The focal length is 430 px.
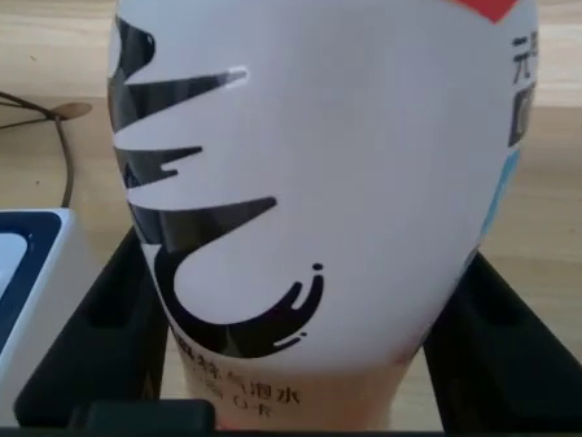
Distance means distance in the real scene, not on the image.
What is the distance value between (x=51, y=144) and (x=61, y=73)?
4.08 inches

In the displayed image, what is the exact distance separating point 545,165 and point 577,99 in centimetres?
9.8

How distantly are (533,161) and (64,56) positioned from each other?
1.496 feet

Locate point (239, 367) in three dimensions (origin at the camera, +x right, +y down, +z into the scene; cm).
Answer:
(-1.0, 2.8, 7.9)

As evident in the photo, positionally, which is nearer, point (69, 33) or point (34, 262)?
point (34, 262)

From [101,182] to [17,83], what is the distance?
0.23 metres

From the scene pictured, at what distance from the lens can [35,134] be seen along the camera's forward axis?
410 millimetres

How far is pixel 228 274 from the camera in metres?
0.07

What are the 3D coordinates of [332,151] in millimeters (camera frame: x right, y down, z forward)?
(5, -9, 57)

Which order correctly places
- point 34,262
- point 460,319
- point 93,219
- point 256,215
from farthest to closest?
point 93,219 > point 34,262 > point 460,319 > point 256,215

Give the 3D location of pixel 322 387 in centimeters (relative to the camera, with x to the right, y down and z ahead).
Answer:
(0.6, 3.2, 8.1)

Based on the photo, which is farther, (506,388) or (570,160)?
(570,160)

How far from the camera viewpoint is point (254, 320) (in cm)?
7.1

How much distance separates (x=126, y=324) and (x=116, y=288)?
1.2 cm

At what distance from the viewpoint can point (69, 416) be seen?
6.0cm

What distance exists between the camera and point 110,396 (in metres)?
0.06

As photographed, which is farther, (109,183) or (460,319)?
(109,183)

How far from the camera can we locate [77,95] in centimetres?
46.0

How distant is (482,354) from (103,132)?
0.42 m

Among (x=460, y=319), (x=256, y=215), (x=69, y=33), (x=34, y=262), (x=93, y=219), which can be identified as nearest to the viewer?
(x=256, y=215)

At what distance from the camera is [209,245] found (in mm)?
65

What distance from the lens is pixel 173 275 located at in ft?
0.23

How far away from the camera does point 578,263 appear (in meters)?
0.26
